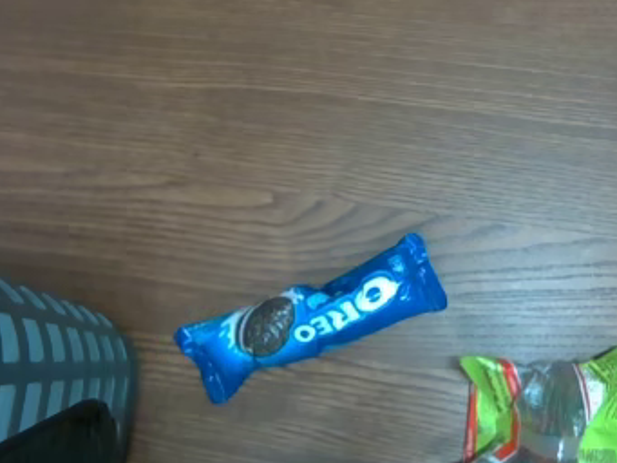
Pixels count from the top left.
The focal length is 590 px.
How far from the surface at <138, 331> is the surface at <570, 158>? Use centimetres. They're about 37.0 cm apart.
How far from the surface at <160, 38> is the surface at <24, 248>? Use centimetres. They're about 20.5 cm apart.
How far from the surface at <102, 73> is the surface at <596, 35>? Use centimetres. They're about 42.4 cm apart.
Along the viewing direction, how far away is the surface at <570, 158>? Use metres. 0.451 m or so.
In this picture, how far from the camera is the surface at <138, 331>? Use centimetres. About 48.6 cm.
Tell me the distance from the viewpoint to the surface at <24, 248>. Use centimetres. About 51.7 cm.
